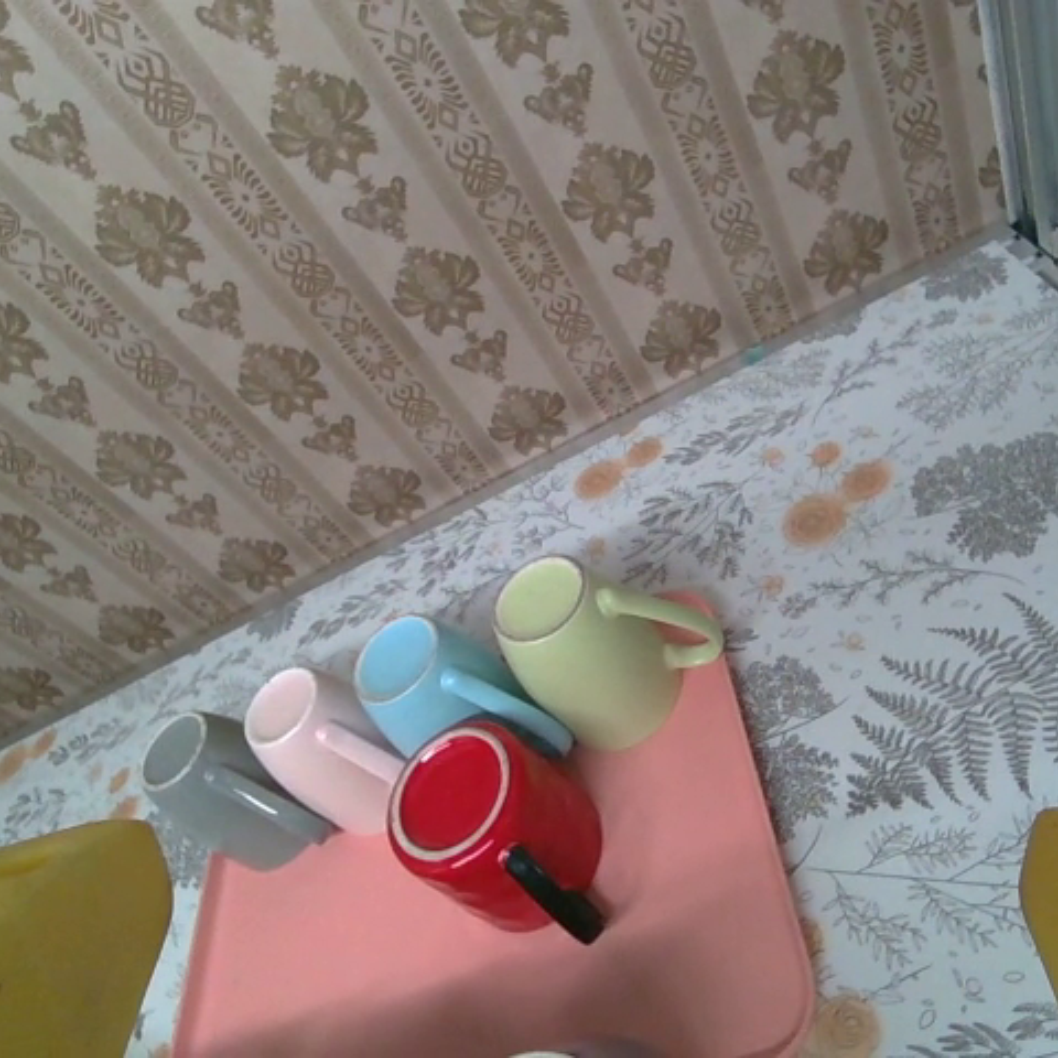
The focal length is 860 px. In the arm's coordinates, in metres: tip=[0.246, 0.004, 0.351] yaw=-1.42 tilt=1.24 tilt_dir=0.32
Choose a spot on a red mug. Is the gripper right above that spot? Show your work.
Red mug: pixel (494, 827)
Spot straight below the gripper: below the picture
Gap right in the picture ~ -0.172 m
Gap up in the picture ~ 0.140 m
Picture right, in the arm's axes = (cos(yaw), sin(yaw)) = (cos(-1.42), sin(-1.42)) = (0.150, -0.989)
Picture up, in the arm's axes = (-sin(yaw), cos(yaw)) = (0.989, 0.150)
Move = gap right * picture right + gap up * picture up = -0.172 * (0.150, -0.989) + 0.140 * (0.989, 0.150) = (0.113, 0.191) m
Goal = tip + move = (0.246, 0.004) + (0.113, 0.191) = (0.359, 0.195) m
Distance to move = sqrt(0.113**2 + 0.191**2) = 0.222 m
Lined up (within 0.02 m)? 0.222 >= 0.02, so no
